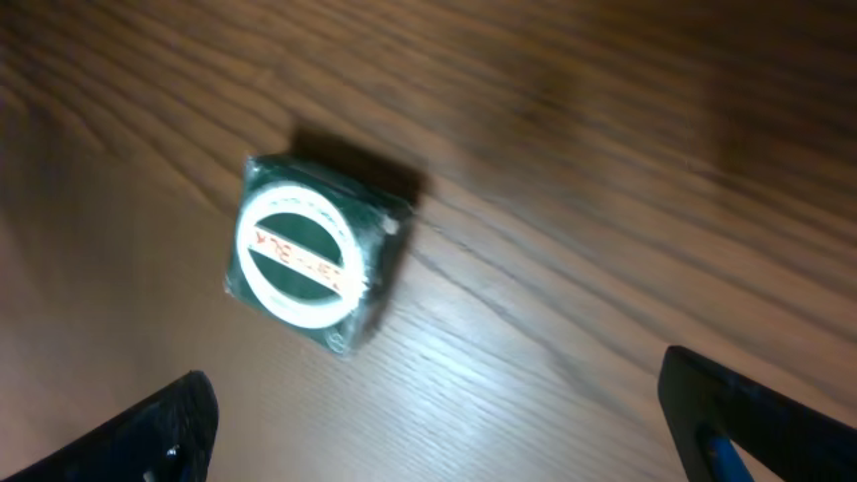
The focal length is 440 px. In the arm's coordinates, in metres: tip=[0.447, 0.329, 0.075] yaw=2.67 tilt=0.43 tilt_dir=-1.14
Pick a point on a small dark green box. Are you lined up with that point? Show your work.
Small dark green box: at (323, 228)
Going straight down, the gripper lands at: (495, 297)
Gap right in the image ≈ -0.058 m
Gap up in the image ≈ 0.029 m
Image right, in the arm's axes = (cos(yaw), sin(yaw)) = (cos(2.67), sin(2.67)) = (-0.891, 0.454)
Image up, in the arm's axes = (-sin(yaw), cos(yaw)) = (-0.454, -0.891)
Move = gap right × image right + gap up × image up = -0.058 × (-0.891, 0.454) + 0.029 × (-0.454, -0.891) = (0.039, -0.052) m
Target = tip + move = (0.447, 0.329) + (0.039, -0.052) = (0.486, 0.277) m
Length of the move = √(0.039² + (-0.052)²) = 0.065 m
Lined up (within 0.02 m)? 0.065 ≥ 0.02, so no
